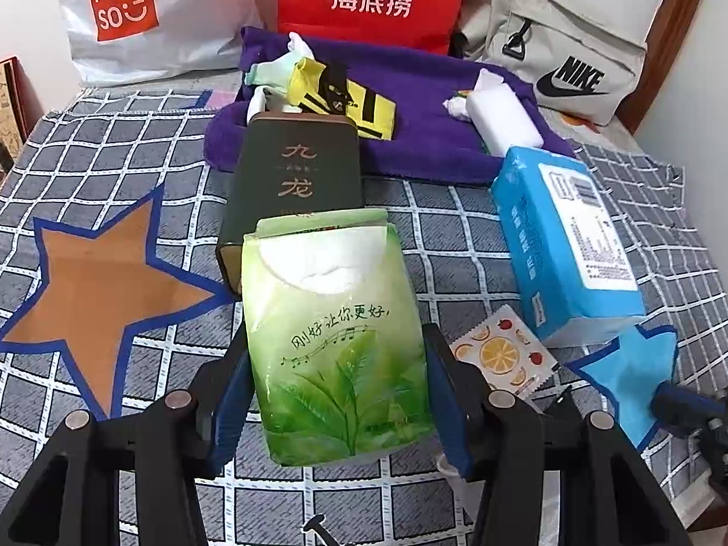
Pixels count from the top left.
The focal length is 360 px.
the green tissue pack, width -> About 53 millimetres
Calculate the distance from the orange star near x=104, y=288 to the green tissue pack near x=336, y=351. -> About 194 millimetres
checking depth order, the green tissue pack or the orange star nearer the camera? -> The green tissue pack
